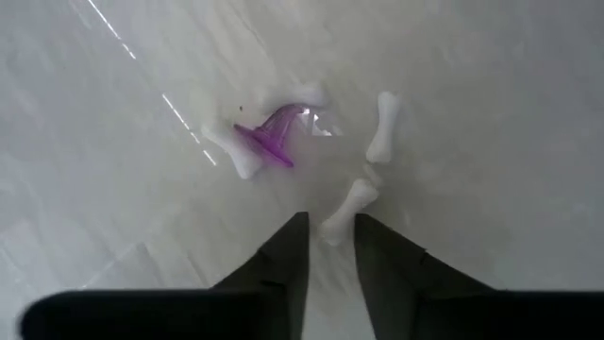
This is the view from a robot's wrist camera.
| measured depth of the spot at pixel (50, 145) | 0.113 m |
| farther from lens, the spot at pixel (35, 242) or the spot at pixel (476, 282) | The spot at pixel (35, 242) |
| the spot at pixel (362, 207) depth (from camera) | 0.109 m |
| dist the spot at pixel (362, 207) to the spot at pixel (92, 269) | 0.103 m |
